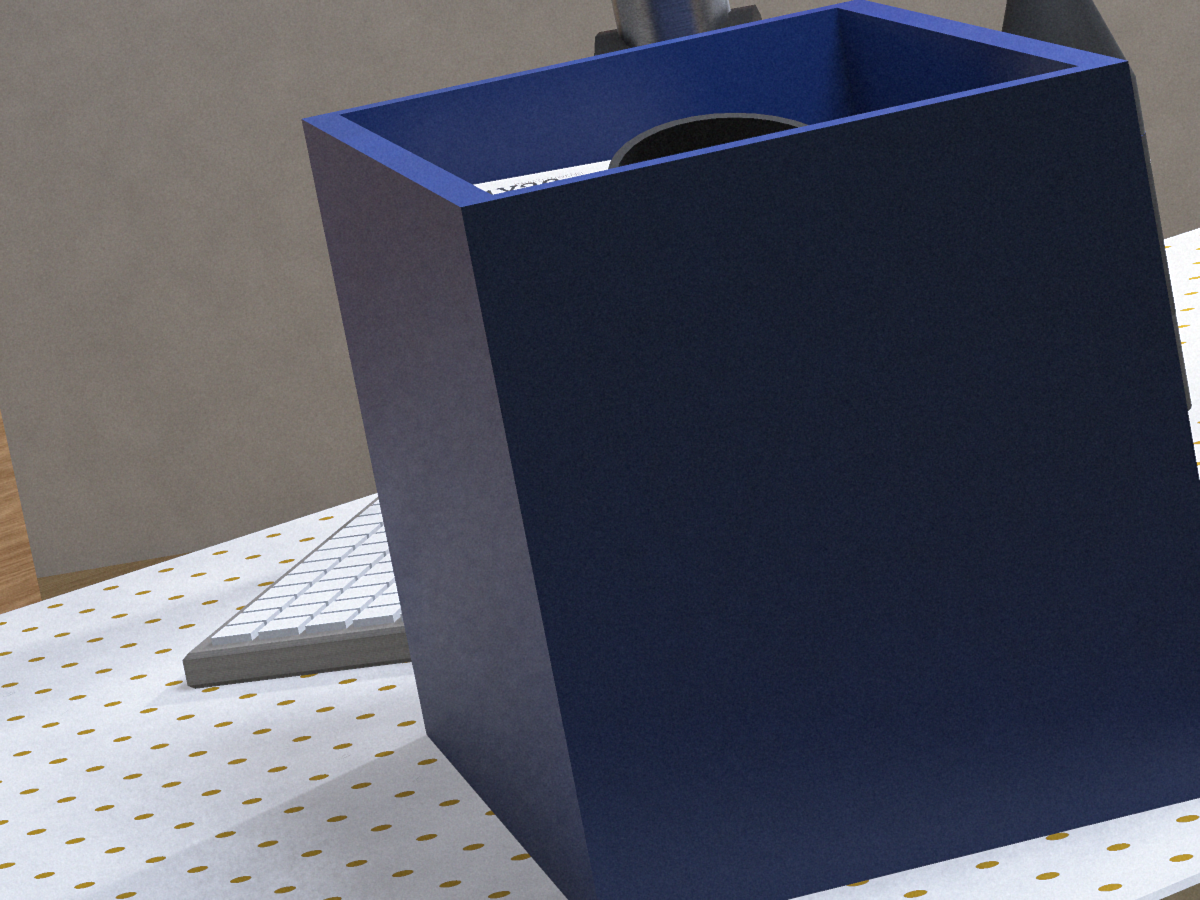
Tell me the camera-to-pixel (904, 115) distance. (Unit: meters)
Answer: 1.42 meters
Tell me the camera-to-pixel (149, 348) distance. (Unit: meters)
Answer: 5.27 meters
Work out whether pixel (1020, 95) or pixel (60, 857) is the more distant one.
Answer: Pixel (60, 857)
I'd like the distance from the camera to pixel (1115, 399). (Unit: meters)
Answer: 1.45 meters
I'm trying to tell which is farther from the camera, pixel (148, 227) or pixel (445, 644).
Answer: Pixel (148, 227)
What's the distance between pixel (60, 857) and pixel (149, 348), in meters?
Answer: 3.63 meters
